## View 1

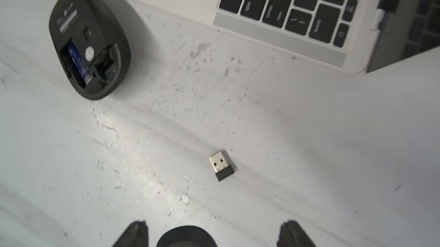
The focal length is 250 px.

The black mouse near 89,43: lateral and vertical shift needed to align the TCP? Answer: left 106 millimeters, up 25 millimeters
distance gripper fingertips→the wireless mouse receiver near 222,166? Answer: 111 millimeters
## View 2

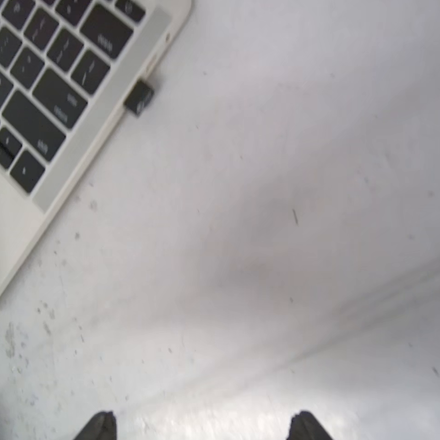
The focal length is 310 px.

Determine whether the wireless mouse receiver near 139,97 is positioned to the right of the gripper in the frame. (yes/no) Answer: no
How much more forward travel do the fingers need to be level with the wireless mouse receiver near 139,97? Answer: 101 millimeters
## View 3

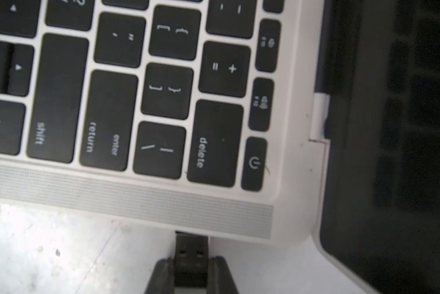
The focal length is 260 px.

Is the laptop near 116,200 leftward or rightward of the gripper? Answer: left
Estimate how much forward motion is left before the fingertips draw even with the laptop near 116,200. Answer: 7 millimeters
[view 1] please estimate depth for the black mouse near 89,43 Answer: 214 millimeters
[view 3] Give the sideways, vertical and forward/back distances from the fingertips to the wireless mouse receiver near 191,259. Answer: left 0 millimeters, up 7 millimeters, back 1 millimeter
